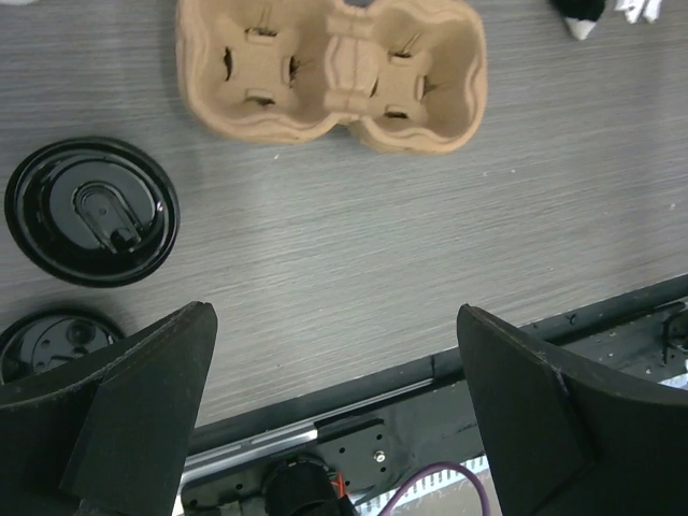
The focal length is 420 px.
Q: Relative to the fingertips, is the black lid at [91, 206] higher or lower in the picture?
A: Higher.
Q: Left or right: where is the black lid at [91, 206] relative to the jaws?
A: Left.
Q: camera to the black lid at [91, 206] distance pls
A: 25.4 cm.
